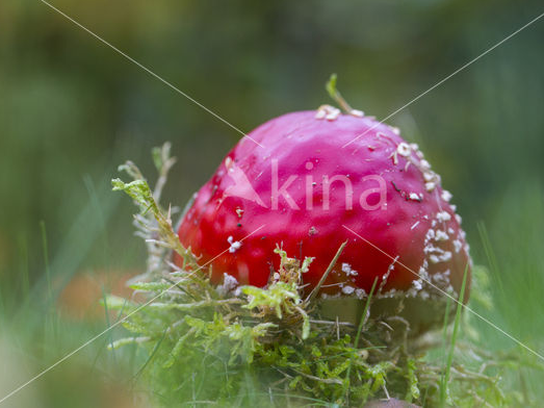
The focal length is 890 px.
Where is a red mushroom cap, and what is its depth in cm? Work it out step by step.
Pixel: (329, 208)
Edges: (198, 194), (460, 227)
Size in the image = sqrt((460 - 198)^2 + (227 - 194)^2) = 264 px
Real size ≈ 6.2 cm
Distance from the camera = focal length * real size / size in the image = 890 * 6.2 / 264 = 20.9 cm
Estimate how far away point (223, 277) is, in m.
0.21
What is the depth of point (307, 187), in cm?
20.7
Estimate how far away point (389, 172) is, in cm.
21.3
